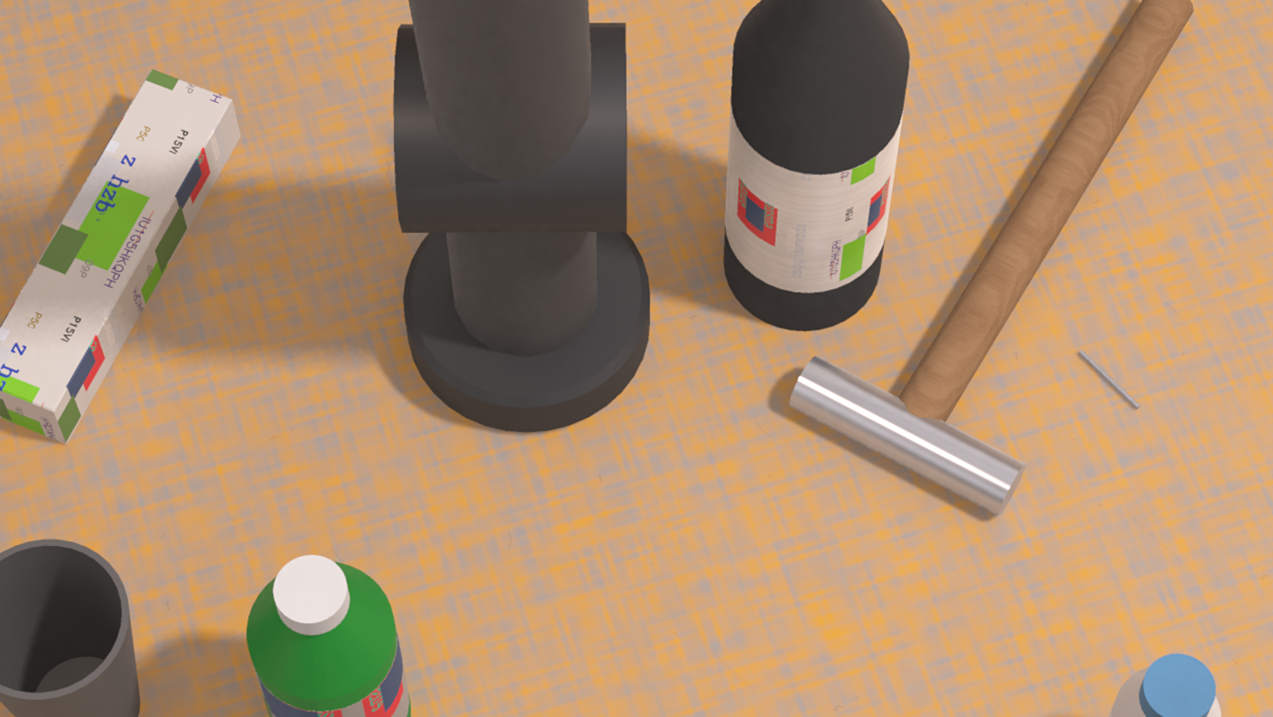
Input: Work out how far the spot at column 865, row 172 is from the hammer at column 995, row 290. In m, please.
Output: 0.13 m
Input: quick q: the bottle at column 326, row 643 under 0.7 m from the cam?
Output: No
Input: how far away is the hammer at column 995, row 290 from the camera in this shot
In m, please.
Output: 1.47 m
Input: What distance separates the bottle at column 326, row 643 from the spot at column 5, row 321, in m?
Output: 0.27 m
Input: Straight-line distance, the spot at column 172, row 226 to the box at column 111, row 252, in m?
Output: 0.04 m
